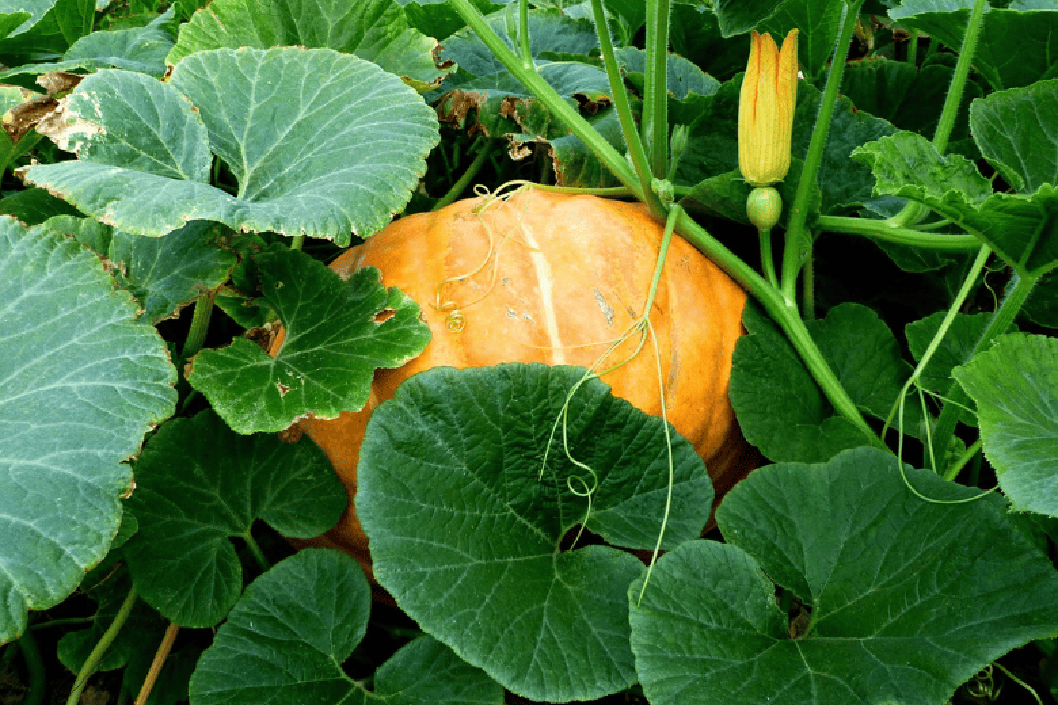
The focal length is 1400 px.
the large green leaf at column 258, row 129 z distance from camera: 97.4 cm
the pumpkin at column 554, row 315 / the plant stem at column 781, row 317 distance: 18.3 cm
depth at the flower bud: 95.2 cm
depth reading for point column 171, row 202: 86.3 cm
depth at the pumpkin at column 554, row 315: 97.9 cm
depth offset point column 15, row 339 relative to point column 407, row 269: -14.9 cm
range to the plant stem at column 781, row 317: 104.2 cm
